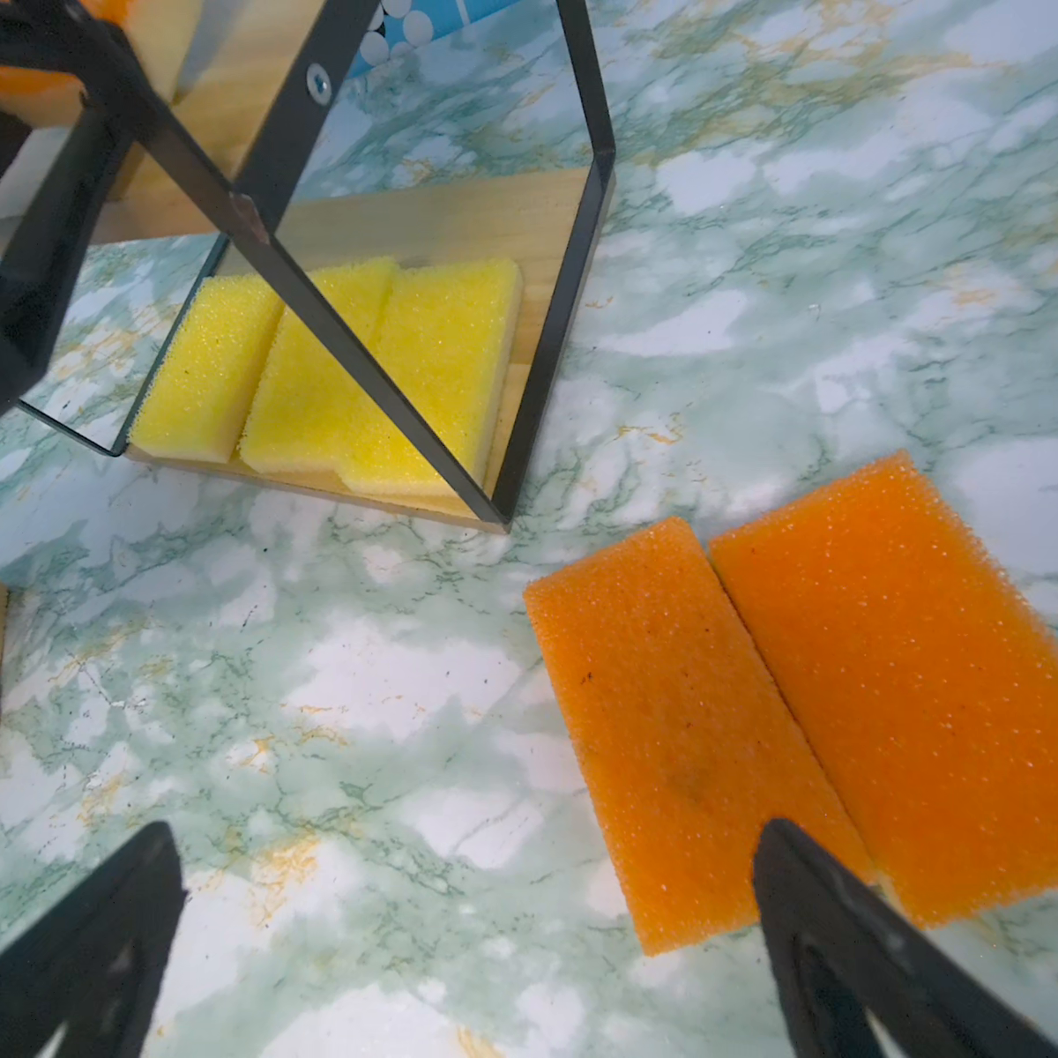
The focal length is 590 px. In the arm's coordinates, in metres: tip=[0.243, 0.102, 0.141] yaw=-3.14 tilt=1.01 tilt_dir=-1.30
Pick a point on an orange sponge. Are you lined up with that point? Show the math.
Orange sponge: at (1002, 791)
Going straight down, the gripper lands at: (605, 848)
Error right in the picture ≈ 0.109 m
Error up in the picture ≈ 0.012 m
Picture right, in the arm's axes = (cos(yaw), sin(yaw)) = (cos(-3.14), sin(-3.14)) = (-1.000, -0.002)
Picture up, in the arm's axes = (-sin(yaw), cos(yaw)) = (0.002, -1.000)
Move = error right × picture right + error up × picture up = 0.109 × (-1.000, -0.002) + 0.012 × (0.002, -1.000) = (-0.109, -0.012) m
New position = tip + move = (0.243, 0.102) + (-0.109, -0.012) = (0.134, 0.090) m
Length of the move = √((-0.109)² + (-0.012)²) = 0.110 m
Lined up (within 0.02 m)? 0.110 ≥ 0.02, so no
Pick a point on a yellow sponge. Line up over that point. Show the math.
Yellow sponge: at (197, 402)
Going straight down, the gripper lands at: (605, 848)
Error right in the picture ≈ -0.202 m
Error up in the picture ≈ 0.212 m
Picture right, in the arm's axes = (cos(yaw), sin(yaw)) = (cos(-3.14), sin(-3.14)) = (-1.000, -0.002)
Picture up, in the arm's axes = (-sin(yaw), cos(yaw)) = (0.002, -1.000)
Move = error right × picture right + error up × picture up = -0.202 × (-1.000, -0.002) + 0.212 × (0.002, -1.000) = (0.202, -0.212) m
New position = tip + move = (0.243, 0.102) + (0.202, -0.212) = (0.445, -0.110) m
Length of the move = √(0.202² + (-0.212)²) = 0.293 m
Lined up before moving (within 0.02 m)? 0.293 ≥ 0.02, so no
